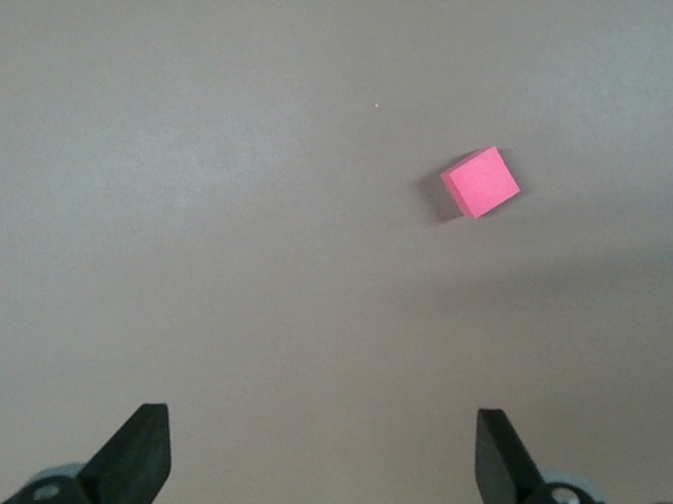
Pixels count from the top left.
Question: Would the pink cube seen at x=479, y=181 have to shift to the right or to the left to be centred horizontally in the shot?
Answer: left

Question: Considering only width, is the pink cube seen at x=479, y=181 narrow enough to pass between fingers opened to 14 cm?
Answer: yes

